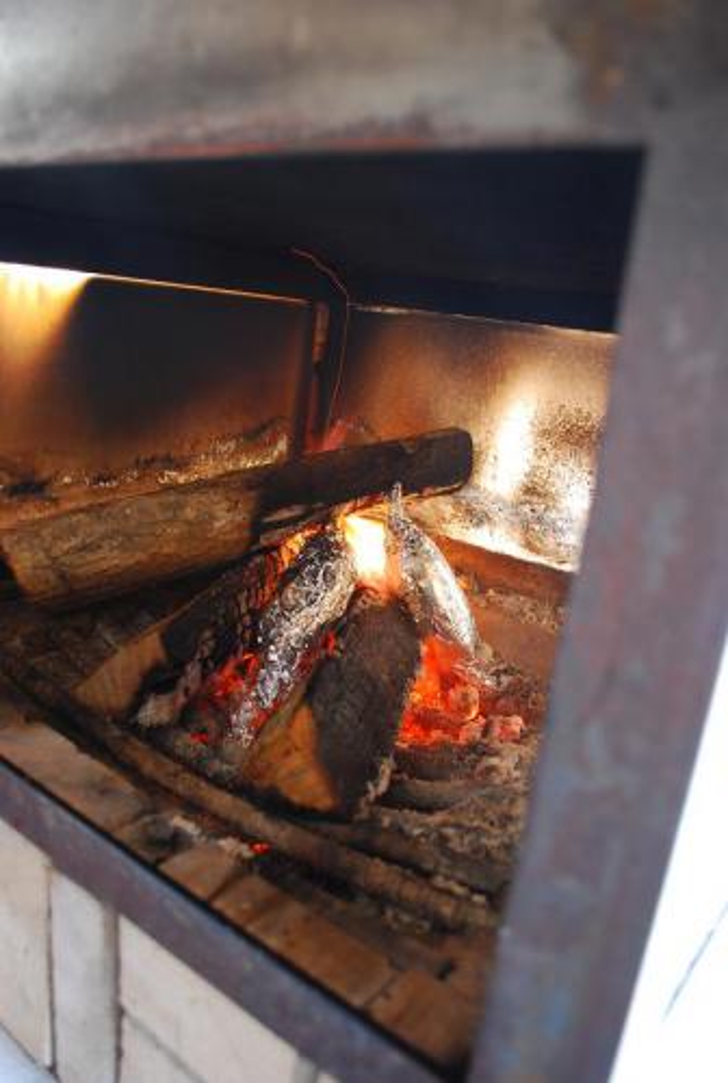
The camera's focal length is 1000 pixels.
what is distance between the split firewood @ (x=295, y=627) and the firewood log @ (x=341, y=718)
Give it in metres.

0.201 metres

Edge to edge, how wide is the firewood log @ (x=341, y=718)? Give it in metres.

0.102 metres

How far does the camera sit from the firewood log @ (x=341, y=718)? Give it in metres.

0.920 metres

